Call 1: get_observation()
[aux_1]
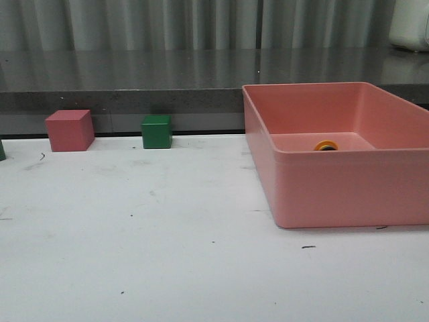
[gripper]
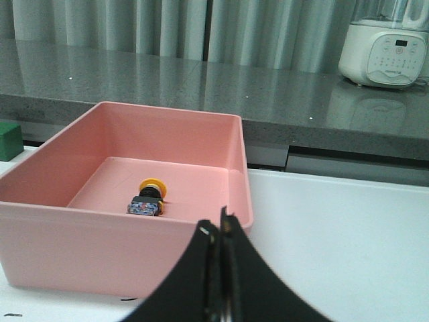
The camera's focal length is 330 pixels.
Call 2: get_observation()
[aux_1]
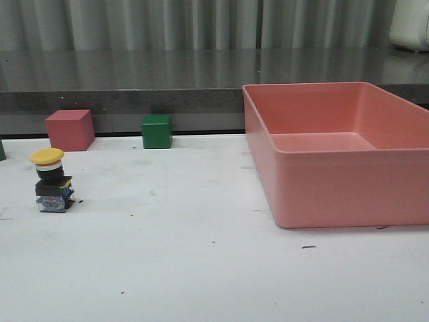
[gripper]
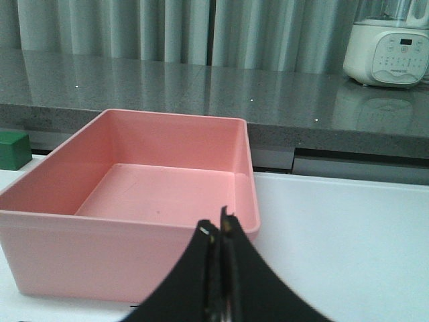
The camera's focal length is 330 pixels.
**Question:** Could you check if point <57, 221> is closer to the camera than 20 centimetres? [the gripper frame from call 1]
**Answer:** No.

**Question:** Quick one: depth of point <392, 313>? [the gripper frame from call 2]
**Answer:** 34.6 centimetres.

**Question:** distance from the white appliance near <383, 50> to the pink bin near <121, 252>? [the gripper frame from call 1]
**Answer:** 89.1 centimetres.

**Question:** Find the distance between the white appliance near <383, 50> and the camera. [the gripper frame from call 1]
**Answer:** 90.1 centimetres.

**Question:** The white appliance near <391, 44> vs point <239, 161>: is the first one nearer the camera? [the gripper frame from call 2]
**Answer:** No.

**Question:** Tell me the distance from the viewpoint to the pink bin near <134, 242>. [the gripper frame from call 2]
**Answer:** 29.2 centimetres.

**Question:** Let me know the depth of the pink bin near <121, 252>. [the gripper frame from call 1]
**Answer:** 29.9 centimetres.

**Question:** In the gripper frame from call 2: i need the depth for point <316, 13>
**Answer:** 111.9 centimetres.

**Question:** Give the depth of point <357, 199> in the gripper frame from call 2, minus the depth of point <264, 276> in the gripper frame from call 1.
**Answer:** 48.0 centimetres.

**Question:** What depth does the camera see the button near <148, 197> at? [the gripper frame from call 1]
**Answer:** 43.4 centimetres.

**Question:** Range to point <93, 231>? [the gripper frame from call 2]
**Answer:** 28.8 centimetres.

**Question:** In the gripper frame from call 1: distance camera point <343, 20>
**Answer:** 111.3 centimetres.

